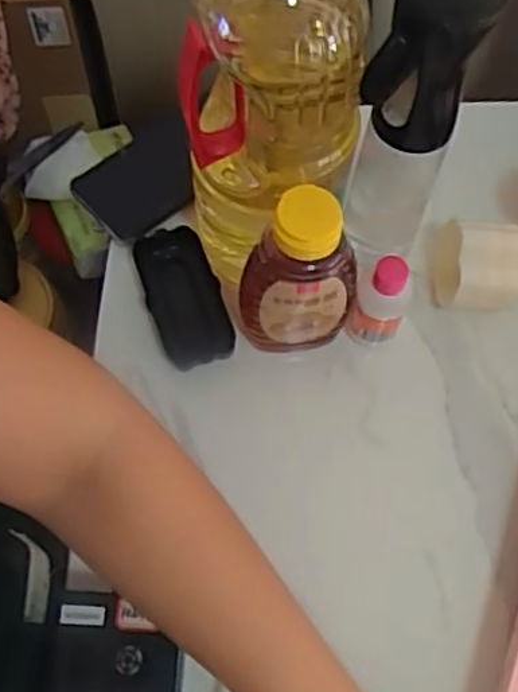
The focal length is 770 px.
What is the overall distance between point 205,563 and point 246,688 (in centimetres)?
7.4

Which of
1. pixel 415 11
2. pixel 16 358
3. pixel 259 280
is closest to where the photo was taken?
pixel 16 358

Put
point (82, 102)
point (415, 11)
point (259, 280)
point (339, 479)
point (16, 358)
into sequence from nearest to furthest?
1. point (16, 358)
2. point (415, 11)
3. point (259, 280)
4. point (339, 479)
5. point (82, 102)

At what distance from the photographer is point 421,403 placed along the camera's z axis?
1.817ft

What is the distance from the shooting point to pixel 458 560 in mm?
520

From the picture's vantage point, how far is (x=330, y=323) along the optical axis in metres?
0.538

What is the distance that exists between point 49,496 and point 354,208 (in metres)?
0.335

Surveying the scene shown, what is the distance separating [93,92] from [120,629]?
0.524 m

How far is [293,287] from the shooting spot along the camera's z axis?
0.481 metres

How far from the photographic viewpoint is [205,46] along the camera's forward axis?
0.418 metres

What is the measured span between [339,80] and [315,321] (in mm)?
157

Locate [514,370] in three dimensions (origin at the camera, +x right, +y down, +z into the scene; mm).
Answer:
(187, 18, 563)

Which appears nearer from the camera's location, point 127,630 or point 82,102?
point 127,630

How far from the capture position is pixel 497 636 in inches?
19.90

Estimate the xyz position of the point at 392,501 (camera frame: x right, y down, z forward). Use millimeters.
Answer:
(93, 109, 538)

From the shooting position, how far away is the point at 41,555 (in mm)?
506

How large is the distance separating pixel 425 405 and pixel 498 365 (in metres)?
0.064

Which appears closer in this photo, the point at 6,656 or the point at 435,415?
the point at 6,656

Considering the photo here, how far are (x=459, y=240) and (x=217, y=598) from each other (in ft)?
1.016

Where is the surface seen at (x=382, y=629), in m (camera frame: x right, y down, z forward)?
(0.081, 0.185, 0.505)

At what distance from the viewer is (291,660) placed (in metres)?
0.400

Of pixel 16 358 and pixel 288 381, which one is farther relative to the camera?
pixel 288 381

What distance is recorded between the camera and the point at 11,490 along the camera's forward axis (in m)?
0.385
